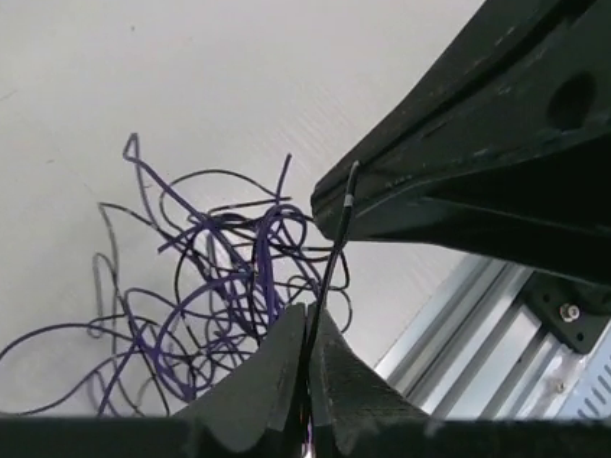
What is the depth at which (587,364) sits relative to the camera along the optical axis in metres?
0.418

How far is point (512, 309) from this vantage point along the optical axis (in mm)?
409

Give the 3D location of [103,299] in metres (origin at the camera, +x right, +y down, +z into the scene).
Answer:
(-0.116, 0.041, 0.315)

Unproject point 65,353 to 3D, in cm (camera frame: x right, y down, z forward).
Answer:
(-13.3, 6.8, 30.2)

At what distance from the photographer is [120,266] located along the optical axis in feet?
1.056

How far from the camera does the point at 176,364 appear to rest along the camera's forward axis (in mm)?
320

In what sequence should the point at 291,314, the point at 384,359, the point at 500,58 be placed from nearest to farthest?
the point at 500,58, the point at 291,314, the point at 384,359

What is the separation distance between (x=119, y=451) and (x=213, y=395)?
0.057 meters

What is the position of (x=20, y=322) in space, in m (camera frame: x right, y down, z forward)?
(-0.155, 0.051, 0.298)

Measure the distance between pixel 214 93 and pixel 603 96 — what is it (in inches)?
12.07

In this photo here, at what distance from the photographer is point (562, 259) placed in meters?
0.123

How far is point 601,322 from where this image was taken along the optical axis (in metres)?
0.425

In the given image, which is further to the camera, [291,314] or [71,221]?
[71,221]

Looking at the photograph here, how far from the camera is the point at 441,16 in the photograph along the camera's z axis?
1.484 ft

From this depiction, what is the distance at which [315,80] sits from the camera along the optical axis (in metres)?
0.397

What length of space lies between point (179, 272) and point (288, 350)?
23.6 cm

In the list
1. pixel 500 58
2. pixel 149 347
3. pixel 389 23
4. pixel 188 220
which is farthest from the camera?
pixel 389 23

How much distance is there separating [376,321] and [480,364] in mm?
85

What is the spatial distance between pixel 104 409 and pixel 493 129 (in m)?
0.272

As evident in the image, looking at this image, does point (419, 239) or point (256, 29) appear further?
point (256, 29)

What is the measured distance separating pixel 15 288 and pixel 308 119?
209mm

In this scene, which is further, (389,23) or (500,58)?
(389,23)

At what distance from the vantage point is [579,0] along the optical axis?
0.316 ft
